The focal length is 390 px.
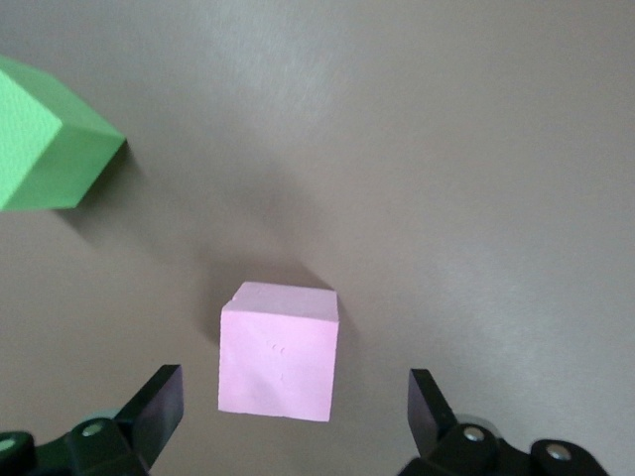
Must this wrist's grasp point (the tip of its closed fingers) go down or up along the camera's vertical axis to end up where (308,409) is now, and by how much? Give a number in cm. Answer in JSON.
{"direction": "down", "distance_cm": 2.9}

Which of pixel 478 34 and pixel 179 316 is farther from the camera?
pixel 179 316

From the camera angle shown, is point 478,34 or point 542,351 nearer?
point 478,34

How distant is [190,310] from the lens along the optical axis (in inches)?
10.54

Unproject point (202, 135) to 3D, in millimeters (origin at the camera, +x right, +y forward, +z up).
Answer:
(-77, 249, 70)

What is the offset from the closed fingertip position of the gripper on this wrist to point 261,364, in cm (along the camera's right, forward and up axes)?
(-2.2, 4.3, -0.4)

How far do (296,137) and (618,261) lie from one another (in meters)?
0.229

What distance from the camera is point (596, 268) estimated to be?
255 millimetres

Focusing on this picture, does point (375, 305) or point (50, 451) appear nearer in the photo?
point (50, 451)

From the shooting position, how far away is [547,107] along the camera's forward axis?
241mm

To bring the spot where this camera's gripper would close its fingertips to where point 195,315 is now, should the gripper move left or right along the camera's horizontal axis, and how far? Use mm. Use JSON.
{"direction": "left", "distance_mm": 77}

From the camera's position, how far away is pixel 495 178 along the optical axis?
0.814 feet

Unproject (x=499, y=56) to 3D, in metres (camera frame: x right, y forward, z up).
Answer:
(0.111, 0.237, 0.116)

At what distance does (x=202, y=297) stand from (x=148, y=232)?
5.7 cm

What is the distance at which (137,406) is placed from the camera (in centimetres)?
11.8

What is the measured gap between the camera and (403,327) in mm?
265

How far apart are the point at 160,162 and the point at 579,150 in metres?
0.272

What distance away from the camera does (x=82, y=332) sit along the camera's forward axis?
27.3 cm

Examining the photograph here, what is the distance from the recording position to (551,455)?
0.095 metres

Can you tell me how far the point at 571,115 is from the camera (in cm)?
24.1

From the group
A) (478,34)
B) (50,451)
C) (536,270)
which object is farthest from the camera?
(536,270)

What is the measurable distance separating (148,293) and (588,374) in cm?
31.3

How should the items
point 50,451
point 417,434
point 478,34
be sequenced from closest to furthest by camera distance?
point 50,451
point 417,434
point 478,34

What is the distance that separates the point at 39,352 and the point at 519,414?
1.143 ft

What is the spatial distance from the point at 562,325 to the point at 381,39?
225 mm

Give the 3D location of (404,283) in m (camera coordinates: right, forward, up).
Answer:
(0.057, 0.260, -0.028)

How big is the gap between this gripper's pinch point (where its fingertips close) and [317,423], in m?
0.134
